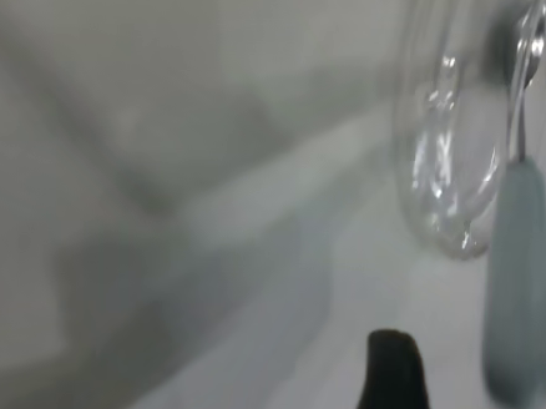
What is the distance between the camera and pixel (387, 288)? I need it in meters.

~0.197 m.

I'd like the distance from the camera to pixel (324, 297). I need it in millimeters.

~171 mm.

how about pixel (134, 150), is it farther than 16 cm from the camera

Nope.

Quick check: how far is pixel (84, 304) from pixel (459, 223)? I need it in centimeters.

~14.4 cm.

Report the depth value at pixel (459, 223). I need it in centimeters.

~23.0 cm.

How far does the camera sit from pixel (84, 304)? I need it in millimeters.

~114 mm.

